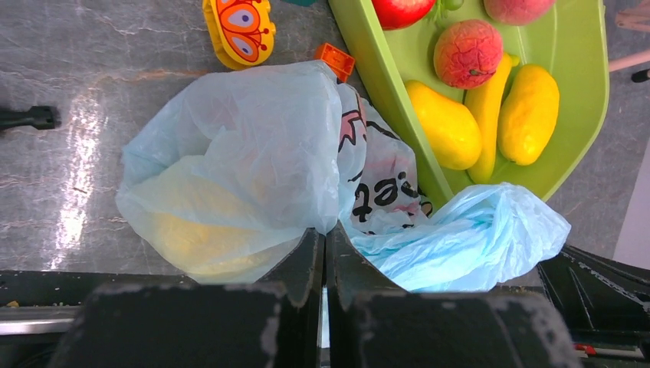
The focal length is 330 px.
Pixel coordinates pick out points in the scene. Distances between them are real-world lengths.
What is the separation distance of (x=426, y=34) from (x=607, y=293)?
0.917 feet

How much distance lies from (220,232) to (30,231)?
160 mm

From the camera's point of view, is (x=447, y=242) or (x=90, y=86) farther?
(x=90, y=86)

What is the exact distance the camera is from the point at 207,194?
0.17m

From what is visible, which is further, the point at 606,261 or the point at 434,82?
the point at 434,82

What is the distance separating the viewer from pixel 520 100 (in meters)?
0.38

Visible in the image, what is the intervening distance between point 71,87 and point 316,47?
185 mm

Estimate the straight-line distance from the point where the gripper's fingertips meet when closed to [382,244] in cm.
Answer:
4.3

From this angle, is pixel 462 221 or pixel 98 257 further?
pixel 98 257

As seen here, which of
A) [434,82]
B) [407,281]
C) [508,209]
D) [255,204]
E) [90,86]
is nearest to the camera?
[255,204]

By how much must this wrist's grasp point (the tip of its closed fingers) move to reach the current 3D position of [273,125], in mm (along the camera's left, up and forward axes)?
(25, 47, 7)

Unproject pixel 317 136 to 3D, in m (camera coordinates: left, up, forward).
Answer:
(0.006, 0.022, 0.148)

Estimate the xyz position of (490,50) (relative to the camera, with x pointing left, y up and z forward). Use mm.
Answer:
(-148, 125, 305)

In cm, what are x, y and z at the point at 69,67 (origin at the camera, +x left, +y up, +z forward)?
(17.2, 7.8, 21.7)

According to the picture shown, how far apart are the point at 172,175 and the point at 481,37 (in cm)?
28.8

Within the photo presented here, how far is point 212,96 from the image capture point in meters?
0.18

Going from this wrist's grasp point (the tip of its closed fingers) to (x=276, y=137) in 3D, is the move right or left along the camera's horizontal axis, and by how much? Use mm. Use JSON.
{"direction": "left", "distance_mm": 23}

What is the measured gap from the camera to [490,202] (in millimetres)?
204

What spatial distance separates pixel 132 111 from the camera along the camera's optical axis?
0.781ft

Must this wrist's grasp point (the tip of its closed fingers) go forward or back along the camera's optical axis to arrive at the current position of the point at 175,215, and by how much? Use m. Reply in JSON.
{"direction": "forward", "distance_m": 0.033}

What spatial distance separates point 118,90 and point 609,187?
76.6cm

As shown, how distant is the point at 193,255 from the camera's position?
17.6cm

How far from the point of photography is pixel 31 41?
0.21 m

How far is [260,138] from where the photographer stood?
0.16m

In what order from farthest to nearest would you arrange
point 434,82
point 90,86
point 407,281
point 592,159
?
point 592,159 > point 434,82 > point 90,86 > point 407,281

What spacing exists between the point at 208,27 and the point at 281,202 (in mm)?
169

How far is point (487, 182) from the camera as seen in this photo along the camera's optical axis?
0.40m
